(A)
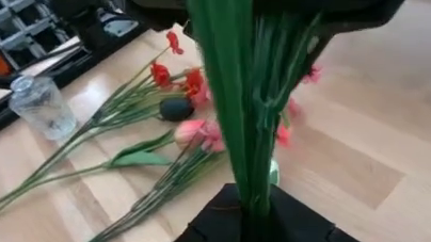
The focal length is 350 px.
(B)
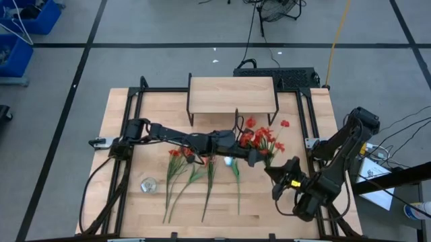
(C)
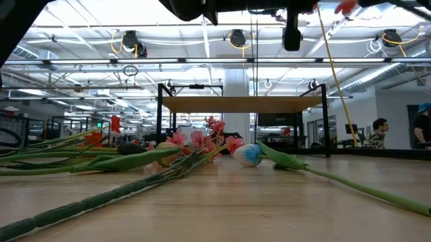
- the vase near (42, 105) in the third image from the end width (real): 6.6 centimetres
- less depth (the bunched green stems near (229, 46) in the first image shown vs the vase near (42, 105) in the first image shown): The bunched green stems
